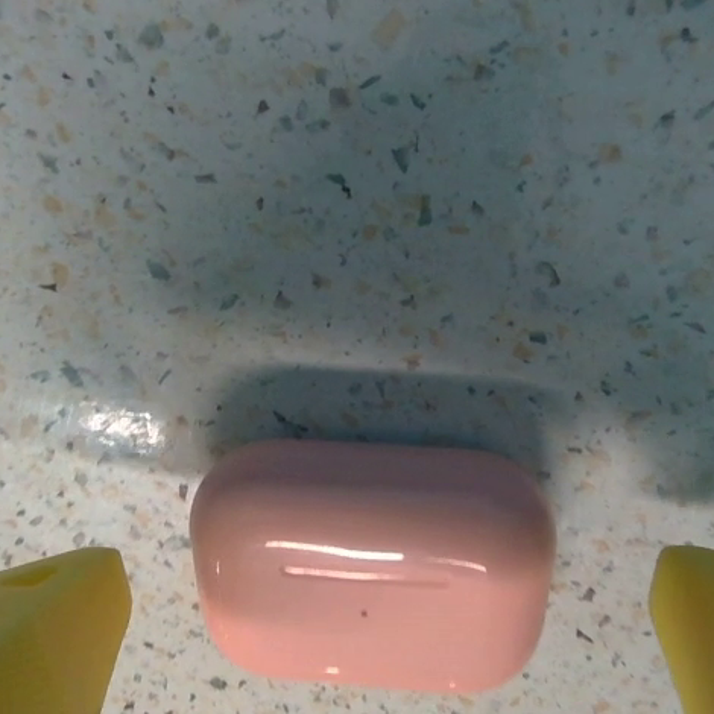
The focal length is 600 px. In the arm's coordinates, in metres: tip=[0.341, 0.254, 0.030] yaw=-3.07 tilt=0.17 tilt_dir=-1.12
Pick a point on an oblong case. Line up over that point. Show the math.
Oblong case: pixel (374, 564)
Where the gripper would land: (387, 576)
Gap right in the image ~ -0.002 m
Gap up in the image ~ 0.003 m
Image right, in the arm's axes = (cos(yaw), sin(yaw)) = (cos(-3.07), sin(-3.07)) = (-0.997, -0.072)
Image up, in the arm's axes = (-sin(yaw), cos(yaw)) = (0.072, -0.997)
Move = gap right * image right + gap up * image up = -0.002 * (-0.997, -0.072) + 0.003 * (0.072, -0.997) = (0.002, -0.003) m
Target = tip + move = (0.341, 0.254) + (0.002, -0.003) = (0.343, 0.251) m
Length of the move = sqrt(0.002**2 + (-0.003)**2) = 0.004 m
Lined up to begin with (within 0.02 m)? 0.004 < 0.02, so yes
